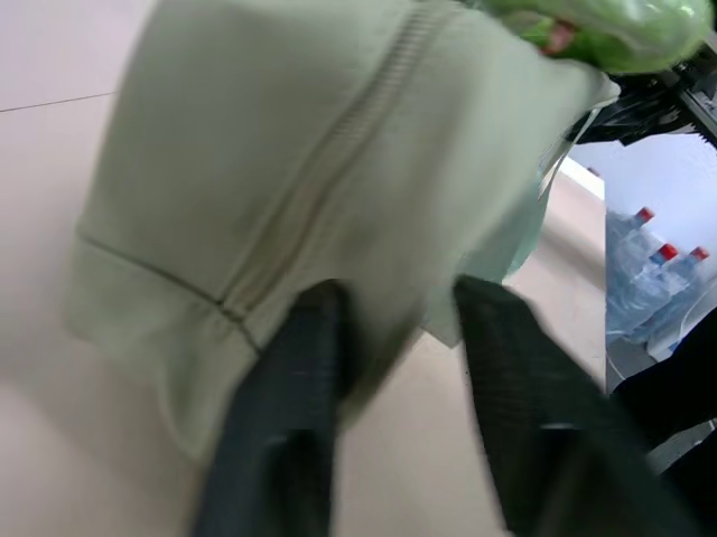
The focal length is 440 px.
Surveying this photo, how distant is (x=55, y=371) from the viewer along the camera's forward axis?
0.153m

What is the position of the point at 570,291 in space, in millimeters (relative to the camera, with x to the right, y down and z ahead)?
(182, 18, 387)

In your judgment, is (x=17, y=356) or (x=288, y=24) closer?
(x=288, y=24)

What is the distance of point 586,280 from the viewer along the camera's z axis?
0.416 meters

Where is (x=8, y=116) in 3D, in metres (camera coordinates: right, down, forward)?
(-0.187, -0.082, 0.229)

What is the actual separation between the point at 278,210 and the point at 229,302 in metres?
0.029

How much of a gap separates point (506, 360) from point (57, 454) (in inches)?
5.74

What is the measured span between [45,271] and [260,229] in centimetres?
13.4

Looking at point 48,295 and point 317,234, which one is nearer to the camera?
point 317,234

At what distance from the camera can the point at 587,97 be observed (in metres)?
0.132

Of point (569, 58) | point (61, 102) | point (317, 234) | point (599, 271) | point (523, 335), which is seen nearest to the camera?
point (523, 335)

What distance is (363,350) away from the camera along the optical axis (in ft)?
0.297

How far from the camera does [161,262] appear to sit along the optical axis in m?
0.114

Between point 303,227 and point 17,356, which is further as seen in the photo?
point 17,356

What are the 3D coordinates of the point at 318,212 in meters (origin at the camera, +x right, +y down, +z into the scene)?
(-0.009, -0.013, 0.095)

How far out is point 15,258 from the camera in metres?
0.178

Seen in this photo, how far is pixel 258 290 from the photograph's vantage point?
10.7 centimetres

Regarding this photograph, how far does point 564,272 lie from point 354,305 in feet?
1.196

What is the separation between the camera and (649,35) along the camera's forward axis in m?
0.113

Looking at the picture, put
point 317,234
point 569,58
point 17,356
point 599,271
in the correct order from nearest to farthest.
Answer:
point 317,234, point 569,58, point 17,356, point 599,271

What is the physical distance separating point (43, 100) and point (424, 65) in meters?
0.261

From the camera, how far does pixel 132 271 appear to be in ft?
0.389

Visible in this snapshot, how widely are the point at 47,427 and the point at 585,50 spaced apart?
200 mm
